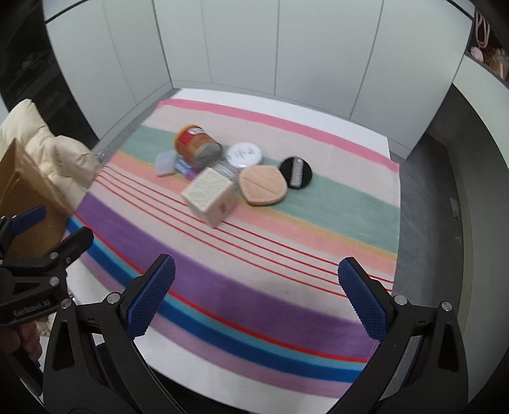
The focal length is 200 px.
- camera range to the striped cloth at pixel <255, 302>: 8.3 inches
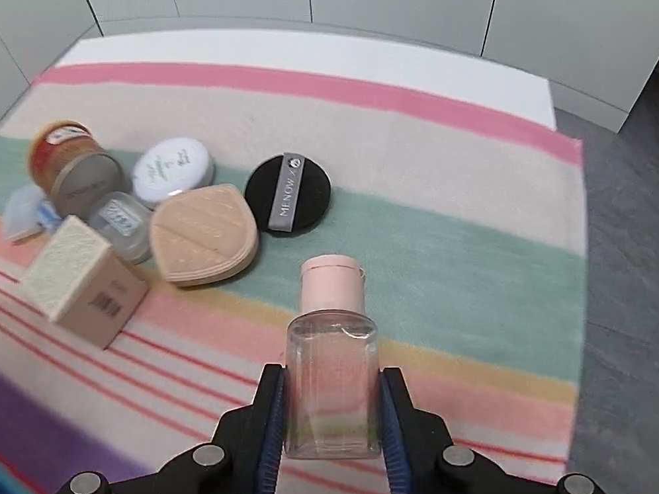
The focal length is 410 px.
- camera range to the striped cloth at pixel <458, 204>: 9.7 inches
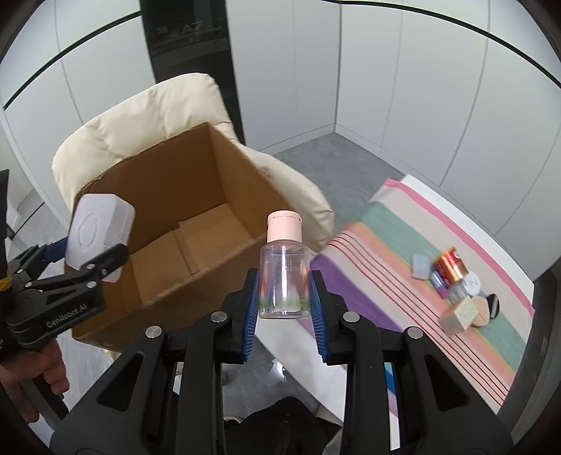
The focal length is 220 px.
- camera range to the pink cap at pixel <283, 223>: 4.9 inches
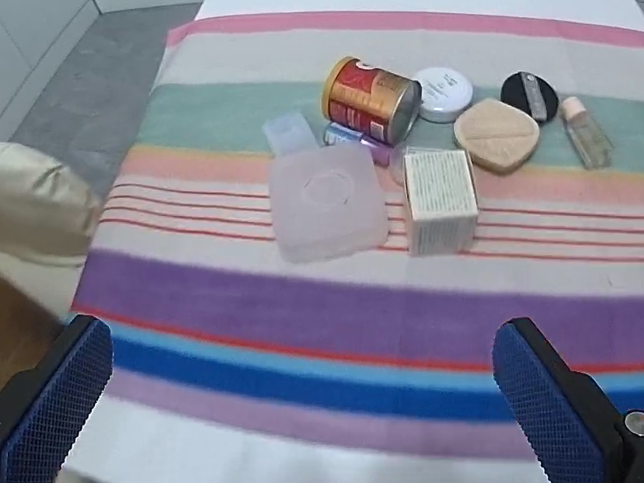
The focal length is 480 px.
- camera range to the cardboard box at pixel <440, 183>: 11.6 inches
